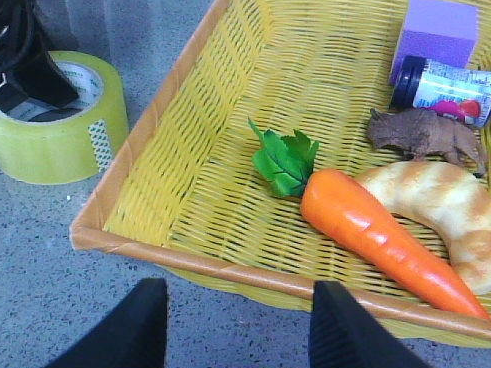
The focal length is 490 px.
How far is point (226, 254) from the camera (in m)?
0.318
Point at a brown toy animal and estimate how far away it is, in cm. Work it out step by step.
Location: (417, 131)
Opposite edges: (369, 123), (484, 150)
Size in pixels = sqrt((484 - 369)^2 + (150 - 123)^2) = 118 px
Real size ≈ 9.0 cm
Depth = focal length * real size / size in pixels = 490 * 9.0 / 118 = 37.4 cm
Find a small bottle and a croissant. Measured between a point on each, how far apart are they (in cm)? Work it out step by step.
Small bottle: at (461, 94), depth ≈ 39.9 cm
Croissant: at (437, 194), depth ≈ 32.6 cm
Offset across the image ≈ 9.4 cm
Depth offset = 39.9 - 32.6 = 7.3 cm
Distance = sqrt(offset across the image^2 + depth offset^2) = sqrt(9.4^2 + 7.3^2) = 11.9 cm
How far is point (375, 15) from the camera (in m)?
0.499
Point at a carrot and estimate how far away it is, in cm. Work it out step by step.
Location: (339, 207)
Opposite edges: (344, 246), (382, 205)
Size in pixels = sqrt((382 - 344)^2 + (246 - 205)^2) = 56 px
Real size ≈ 3.6 cm
Depth = focal length * real size / size in pixels = 490 * 3.6 / 56 = 31.5 cm
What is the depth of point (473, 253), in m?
0.302
